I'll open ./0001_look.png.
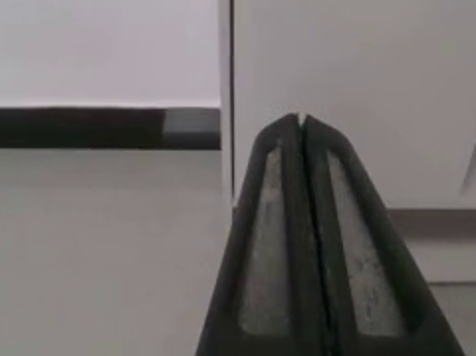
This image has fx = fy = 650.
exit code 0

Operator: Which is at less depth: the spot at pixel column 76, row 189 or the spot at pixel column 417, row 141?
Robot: the spot at pixel column 417, row 141
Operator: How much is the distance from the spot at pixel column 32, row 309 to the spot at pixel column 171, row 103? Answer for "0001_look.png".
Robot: 27.2 centimeters
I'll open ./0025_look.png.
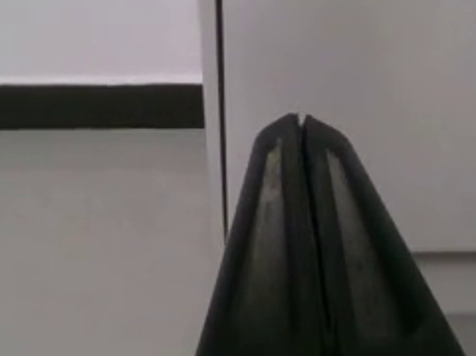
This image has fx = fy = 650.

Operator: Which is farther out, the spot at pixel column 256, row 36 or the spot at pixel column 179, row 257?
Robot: the spot at pixel column 179, row 257
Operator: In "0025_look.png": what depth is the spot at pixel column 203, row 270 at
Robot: 55.3 centimeters
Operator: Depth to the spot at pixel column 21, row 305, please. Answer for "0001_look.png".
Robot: 62.1 centimeters
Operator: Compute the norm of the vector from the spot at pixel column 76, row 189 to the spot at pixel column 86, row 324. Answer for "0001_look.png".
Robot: 17.6 centimeters
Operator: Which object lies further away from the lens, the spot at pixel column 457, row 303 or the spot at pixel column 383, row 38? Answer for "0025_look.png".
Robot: the spot at pixel column 457, row 303
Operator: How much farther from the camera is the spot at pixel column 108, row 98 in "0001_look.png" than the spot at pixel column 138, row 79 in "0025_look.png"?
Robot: 14.5 centimeters
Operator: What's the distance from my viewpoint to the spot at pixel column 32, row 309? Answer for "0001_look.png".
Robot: 61.7 centimeters
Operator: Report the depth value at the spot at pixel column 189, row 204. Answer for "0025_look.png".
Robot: 58.5 centimeters
